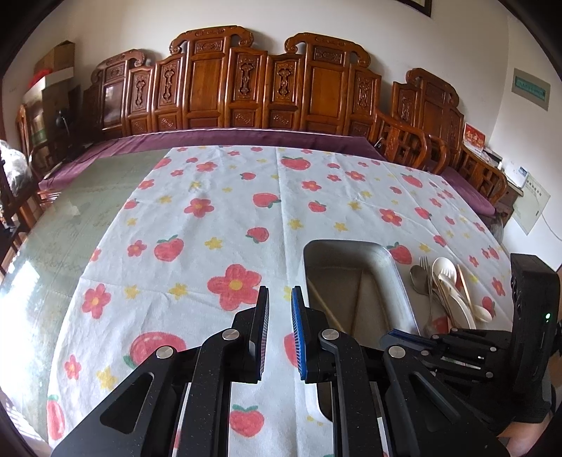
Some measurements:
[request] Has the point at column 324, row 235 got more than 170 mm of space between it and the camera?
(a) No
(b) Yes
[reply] (b)
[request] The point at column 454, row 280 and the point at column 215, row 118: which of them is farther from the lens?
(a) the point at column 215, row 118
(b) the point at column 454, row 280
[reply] (a)
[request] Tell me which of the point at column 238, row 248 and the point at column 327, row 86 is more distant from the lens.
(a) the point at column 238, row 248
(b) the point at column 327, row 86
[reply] (b)
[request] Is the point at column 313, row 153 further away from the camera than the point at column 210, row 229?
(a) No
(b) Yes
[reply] (b)
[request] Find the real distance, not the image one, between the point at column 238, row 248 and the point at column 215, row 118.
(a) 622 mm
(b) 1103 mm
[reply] (b)
